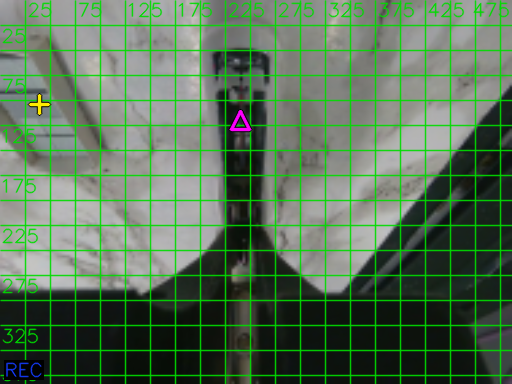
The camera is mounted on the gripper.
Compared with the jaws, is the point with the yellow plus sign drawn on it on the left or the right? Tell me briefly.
My answer: left.
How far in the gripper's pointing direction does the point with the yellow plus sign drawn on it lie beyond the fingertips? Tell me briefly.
0.023 metres from the fingertips.
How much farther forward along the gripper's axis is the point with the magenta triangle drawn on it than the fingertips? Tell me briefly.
0.010 metres along the approach axis.
